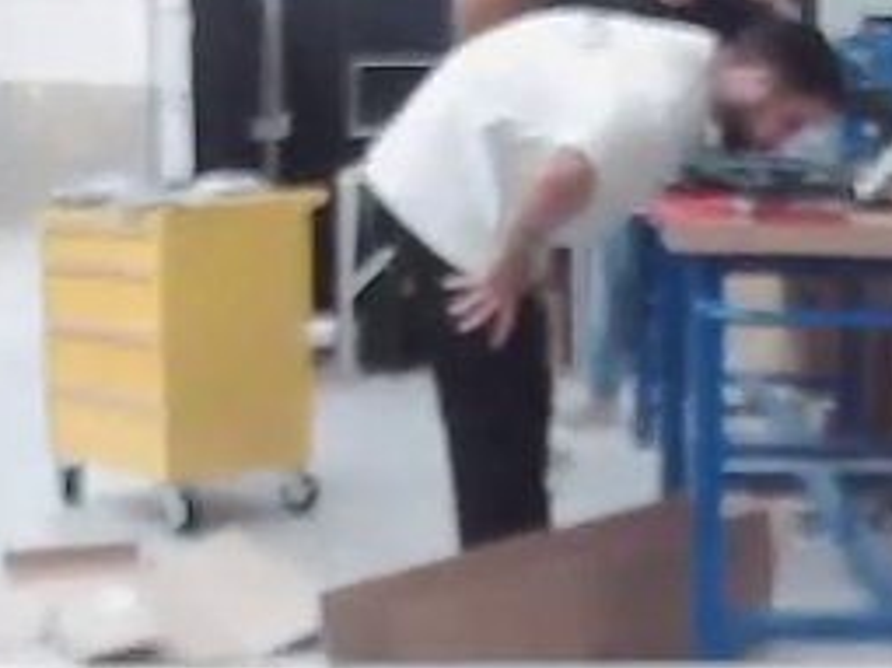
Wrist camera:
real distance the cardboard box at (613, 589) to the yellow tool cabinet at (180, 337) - 202.2 cm
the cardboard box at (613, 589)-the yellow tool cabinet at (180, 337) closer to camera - the cardboard box
